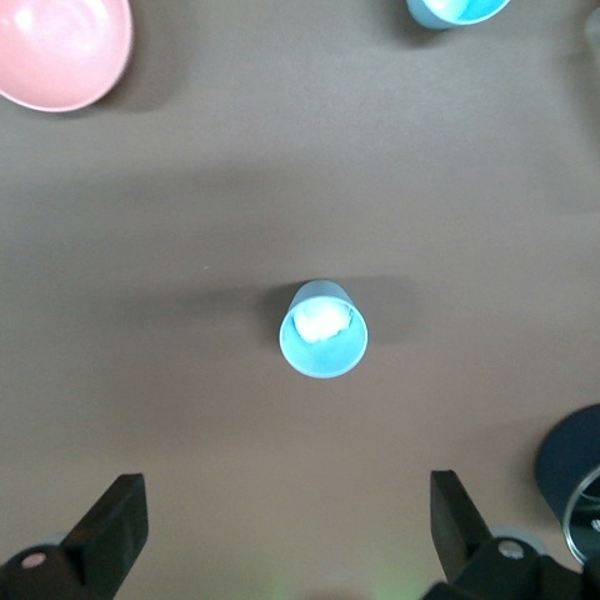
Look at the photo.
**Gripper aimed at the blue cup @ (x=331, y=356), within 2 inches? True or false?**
True

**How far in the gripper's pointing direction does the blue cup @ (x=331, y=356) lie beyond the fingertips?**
295 millimeters from the fingertips.

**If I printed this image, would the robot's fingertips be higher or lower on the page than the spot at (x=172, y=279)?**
In the image, the robot's fingertips appear lower than the spot at (x=172, y=279).

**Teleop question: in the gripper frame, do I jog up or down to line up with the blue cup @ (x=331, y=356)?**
You'd move down.

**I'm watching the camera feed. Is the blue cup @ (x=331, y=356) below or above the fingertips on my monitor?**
The blue cup @ (x=331, y=356) appears above the fingertips in the image.

